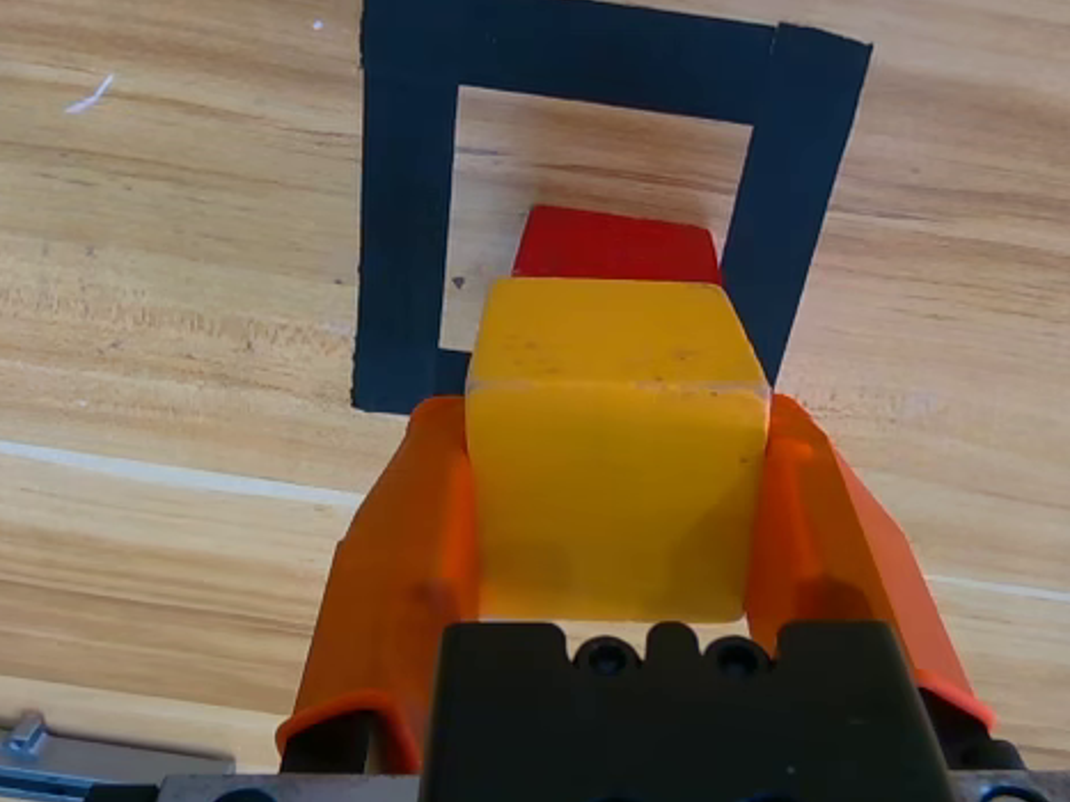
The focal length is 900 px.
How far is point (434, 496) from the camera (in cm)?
11.5
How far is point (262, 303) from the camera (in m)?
0.215
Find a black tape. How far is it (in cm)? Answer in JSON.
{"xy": [441, 35], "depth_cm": 18.3}
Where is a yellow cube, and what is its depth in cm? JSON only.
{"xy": [619, 392], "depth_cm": 11.9}
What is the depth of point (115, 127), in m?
0.196
